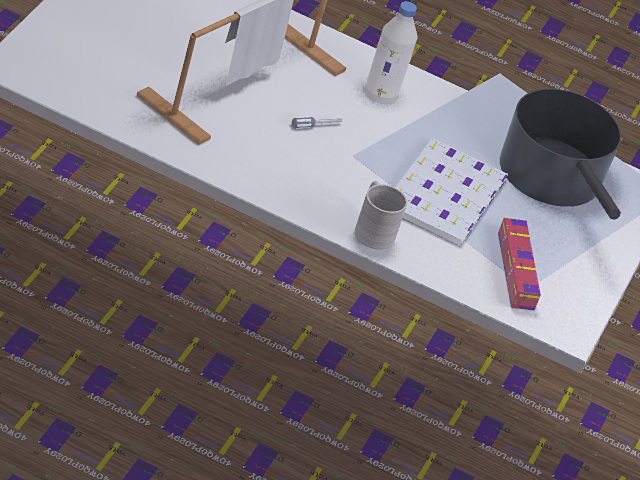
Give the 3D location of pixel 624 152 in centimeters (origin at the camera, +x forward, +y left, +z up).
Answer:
(586.1, -72.8, 20.9)

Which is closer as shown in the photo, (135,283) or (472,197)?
(472,197)

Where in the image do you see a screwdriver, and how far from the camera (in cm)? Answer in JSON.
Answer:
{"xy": [310, 122], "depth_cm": 443.3}

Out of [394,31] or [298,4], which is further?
[298,4]

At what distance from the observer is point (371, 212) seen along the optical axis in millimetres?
4195

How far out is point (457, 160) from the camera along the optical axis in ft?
14.598

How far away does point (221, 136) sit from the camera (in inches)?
172.00

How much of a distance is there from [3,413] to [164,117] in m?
0.761

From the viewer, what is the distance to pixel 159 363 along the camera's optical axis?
4965 mm

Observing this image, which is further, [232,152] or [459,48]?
[459,48]

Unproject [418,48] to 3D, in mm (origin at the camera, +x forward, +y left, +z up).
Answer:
(5980, -240, 467)

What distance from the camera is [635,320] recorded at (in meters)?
5.411

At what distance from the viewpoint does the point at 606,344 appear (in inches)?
209.79

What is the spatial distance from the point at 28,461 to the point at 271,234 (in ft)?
2.975

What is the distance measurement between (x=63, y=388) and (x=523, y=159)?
1.070 meters

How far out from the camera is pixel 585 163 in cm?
436.3

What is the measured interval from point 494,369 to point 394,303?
263mm

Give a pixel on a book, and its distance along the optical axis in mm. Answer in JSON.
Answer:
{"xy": [448, 191], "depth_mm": 4377}

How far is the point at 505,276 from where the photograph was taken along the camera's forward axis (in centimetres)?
426.3
